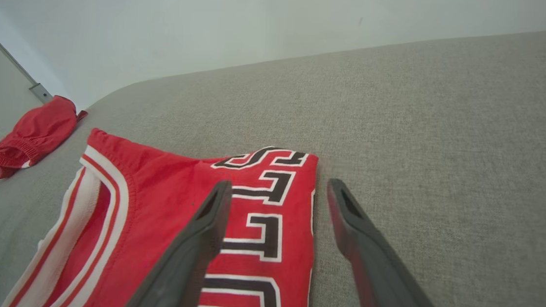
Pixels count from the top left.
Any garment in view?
yes
